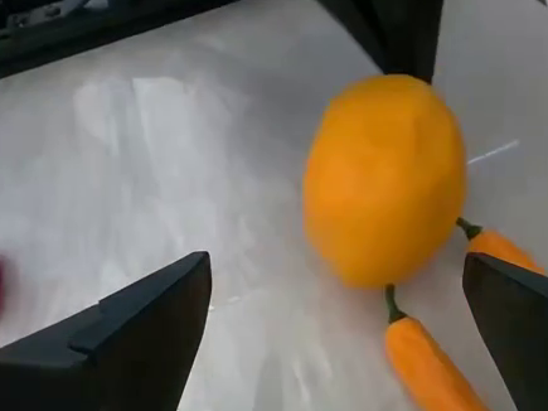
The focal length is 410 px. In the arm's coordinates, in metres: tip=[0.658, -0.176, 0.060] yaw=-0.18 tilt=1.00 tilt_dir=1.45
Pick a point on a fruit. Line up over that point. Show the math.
Fruit: at (384, 183)
Where the gripper would land: (347, 331)
Gap right in the image ~ 0.014 m
Gap up in the image ~ 0.025 m
Image right, in the arm's axes = (cos(yaw), sin(yaw)) = (cos(-0.18), sin(-0.18)) = (0.984, -0.179)
Image up, in the arm's axes = (-sin(yaw), cos(yaw)) = (0.179, 0.984)
Move = gap right * image right + gap up * image up = 0.014 * (0.984, -0.179) + 0.025 * (0.179, 0.984) = (0.018, 0.022) m
Goal = tip + move = (0.658, -0.176) + (0.018, 0.022) = (0.676, -0.154) m
Length of the move = sqrt(0.018**2 + 0.022**2) = 0.028 m
Lined up before the move (within 0.02 m)? 0.028 >= 0.02, so no
